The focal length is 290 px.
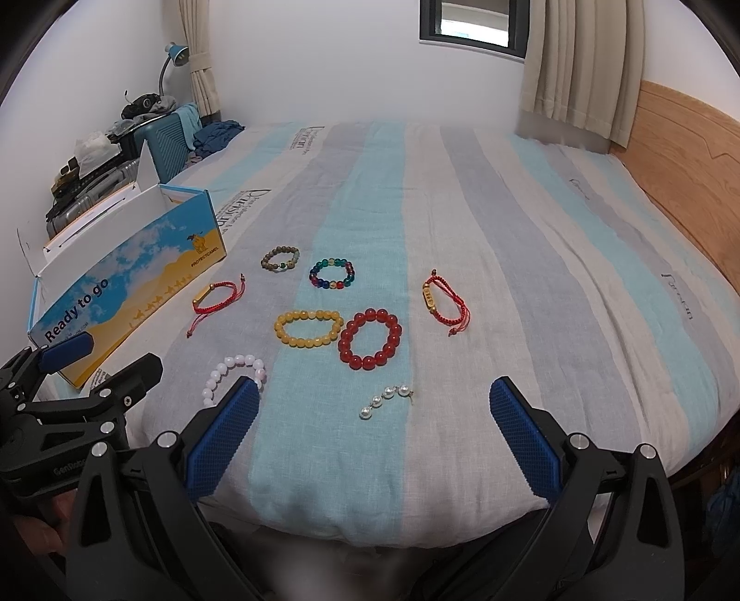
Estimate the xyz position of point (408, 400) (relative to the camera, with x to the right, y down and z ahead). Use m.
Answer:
(0.030, 0.096, 0.263)

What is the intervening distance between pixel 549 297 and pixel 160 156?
1.32 metres

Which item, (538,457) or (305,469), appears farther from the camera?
(305,469)

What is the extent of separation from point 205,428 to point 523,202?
0.75m

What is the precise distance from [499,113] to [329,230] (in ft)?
3.69

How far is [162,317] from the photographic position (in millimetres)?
320

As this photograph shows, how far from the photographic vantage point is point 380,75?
95.0cm

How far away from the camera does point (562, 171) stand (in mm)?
849

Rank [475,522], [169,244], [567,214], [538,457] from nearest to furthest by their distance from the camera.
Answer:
[538,457] → [475,522] → [169,244] → [567,214]

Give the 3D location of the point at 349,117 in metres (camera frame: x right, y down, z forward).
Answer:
(-0.125, -0.829, 1.097)

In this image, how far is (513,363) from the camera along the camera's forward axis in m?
0.29

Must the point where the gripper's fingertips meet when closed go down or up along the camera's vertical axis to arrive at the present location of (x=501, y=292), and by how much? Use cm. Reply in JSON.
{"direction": "up", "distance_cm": 4.7}

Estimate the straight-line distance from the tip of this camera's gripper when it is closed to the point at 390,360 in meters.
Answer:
0.17

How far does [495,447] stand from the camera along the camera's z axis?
0.22 m

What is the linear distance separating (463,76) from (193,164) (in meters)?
1.24

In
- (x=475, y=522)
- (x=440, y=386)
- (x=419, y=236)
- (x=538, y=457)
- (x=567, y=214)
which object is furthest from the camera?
(x=567, y=214)

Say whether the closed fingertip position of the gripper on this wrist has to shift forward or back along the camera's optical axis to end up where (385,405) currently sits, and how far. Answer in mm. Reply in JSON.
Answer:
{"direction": "forward", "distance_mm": 131}

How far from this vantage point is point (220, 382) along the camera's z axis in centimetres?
26.3

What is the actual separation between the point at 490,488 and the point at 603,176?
1.29m

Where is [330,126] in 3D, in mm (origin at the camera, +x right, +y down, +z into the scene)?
(-196, -728, 1021)

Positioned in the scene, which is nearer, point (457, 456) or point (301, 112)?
point (457, 456)

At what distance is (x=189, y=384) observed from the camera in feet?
0.84

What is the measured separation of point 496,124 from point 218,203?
121.0 centimetres

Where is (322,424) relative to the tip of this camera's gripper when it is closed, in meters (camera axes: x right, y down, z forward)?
(-0.052, 0.079, 0.115)

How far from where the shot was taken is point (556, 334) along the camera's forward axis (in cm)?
31.5

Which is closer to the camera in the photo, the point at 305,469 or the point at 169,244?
the point at 305,469

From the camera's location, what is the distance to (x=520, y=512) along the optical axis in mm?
175
